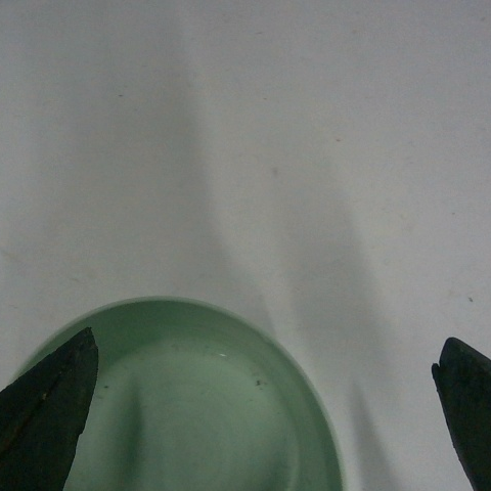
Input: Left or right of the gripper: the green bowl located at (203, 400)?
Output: left
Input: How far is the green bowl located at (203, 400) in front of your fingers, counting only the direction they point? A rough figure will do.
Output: 4 centimeters
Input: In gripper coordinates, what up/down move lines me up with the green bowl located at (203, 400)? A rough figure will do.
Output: down by 7 centimeters
